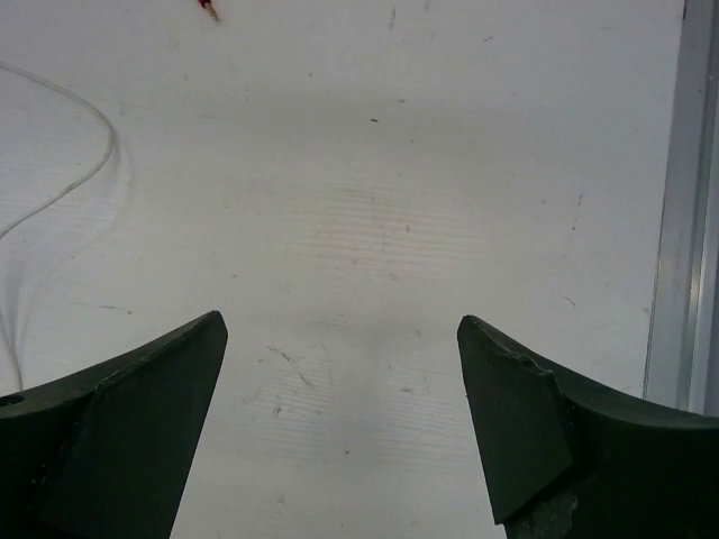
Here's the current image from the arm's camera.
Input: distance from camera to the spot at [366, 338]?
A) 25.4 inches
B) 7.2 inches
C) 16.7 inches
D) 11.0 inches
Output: D) 11.0 inches
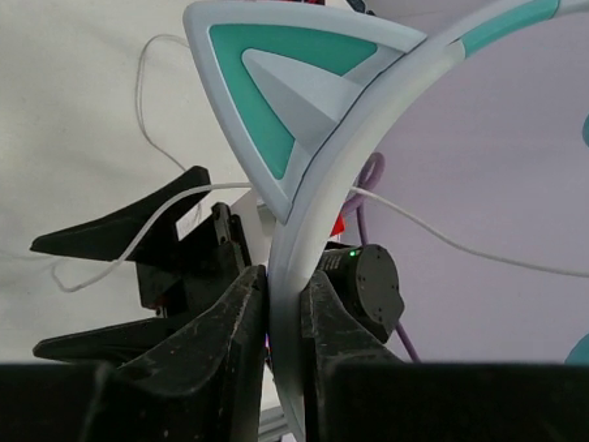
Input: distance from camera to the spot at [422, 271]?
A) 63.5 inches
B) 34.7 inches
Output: B) 34.7 inches
